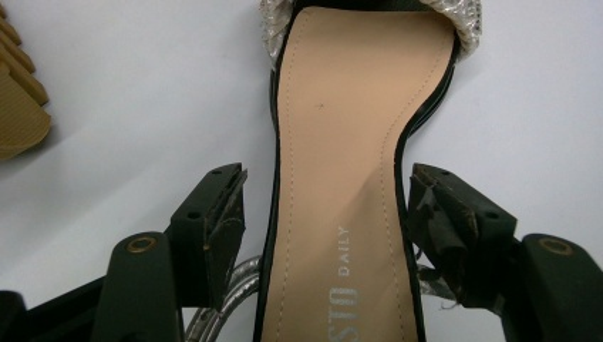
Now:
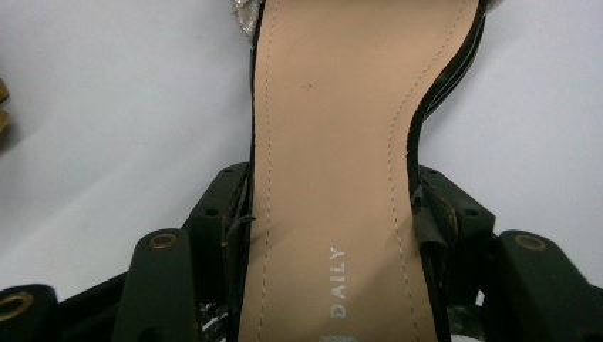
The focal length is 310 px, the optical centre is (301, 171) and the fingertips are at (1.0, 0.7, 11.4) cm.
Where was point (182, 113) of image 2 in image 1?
[209, 122]
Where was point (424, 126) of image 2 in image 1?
[407, 143]
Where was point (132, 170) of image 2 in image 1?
[164, 170]
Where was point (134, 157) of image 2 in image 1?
[165, 159]
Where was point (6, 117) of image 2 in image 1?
[49, 119]
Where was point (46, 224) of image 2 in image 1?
[83, 216]
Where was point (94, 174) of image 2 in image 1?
[128, 173]
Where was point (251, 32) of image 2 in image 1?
[275, 57]
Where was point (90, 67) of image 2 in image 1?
[125, 78]
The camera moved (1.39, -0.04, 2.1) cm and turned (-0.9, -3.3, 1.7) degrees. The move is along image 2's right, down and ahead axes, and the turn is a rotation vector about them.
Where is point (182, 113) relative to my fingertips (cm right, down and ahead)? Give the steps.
Same point in image 1: (209, 122)
Lens distortion: small
Corrected for the turn = (209, 122) rotated by (0.9, 3.3, -1.7) degrees = (226, 120)
Parallax in x = 226 − 182 = 44 px
Pixels from centre = 226 − 301 = -75 px
Depth = (focal length × move right − pixels from centre × move ahead) ÷ parallax = (310 × 1.39 − (-75) × 2.1) ÷ 44 = (430.9 − (-157.5)) ÷ 44 = 588.4 ÷ 44 = 13.4 cm
Right of the camera = (x − centre x) × depth ÷ focal length = (182 − 301) × 13.4 ÷ 310 = -5.1 cm
Down from the camera = (y − centre y) × depth ÷ focal length = (113 − 171) × 13.4 ÷ 310 = -2.5 cm
Offset = (right, down, depth) − fingertips = (-5.1, -2.5, 13.4) − (1.0, 0.7, 11.4) = (-6.1, -3.2, 2.0) cm
Between the fingers? no
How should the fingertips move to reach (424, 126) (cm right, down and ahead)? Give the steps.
Same point in image 1: (407, 143)
Lens distortion: small
Corrected for the turn = (407, 143) rotated by (0.9, 3.3, -1.7) degrees = (427, 134)
Parallax in y = 134 − 126 = 8 px, too small to triangulate
Depth by eye ≈ 12.5 cm
Right of the camera = (x − centre x) × depth ÷ focal length = (424 − 301) × 12.5 ÷ 310 = 5.0 cm
Down from the camera = (y − centre y) × depth ÷ focal length = (126 − 171) × 12.5 ÷ 310 = -1.8 cm
Offset = (right, down, depth) − fingertips = (5.0, -1.8, 12.5) − (1.0, 0.7, 11.4) = (4.0, -2.5, 1.1) cm
Between the fingers? no
